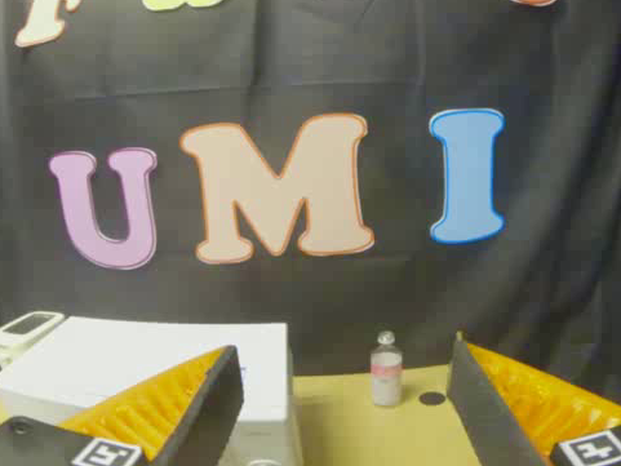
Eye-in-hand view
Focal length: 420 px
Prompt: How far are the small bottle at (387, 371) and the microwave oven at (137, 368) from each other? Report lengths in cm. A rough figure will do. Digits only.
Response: 47

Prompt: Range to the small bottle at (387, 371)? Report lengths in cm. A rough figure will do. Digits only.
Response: 77

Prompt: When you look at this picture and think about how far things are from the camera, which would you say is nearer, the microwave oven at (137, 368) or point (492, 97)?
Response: microwave oven at (137, 368)

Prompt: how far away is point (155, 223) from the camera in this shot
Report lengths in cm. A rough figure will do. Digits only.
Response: 85

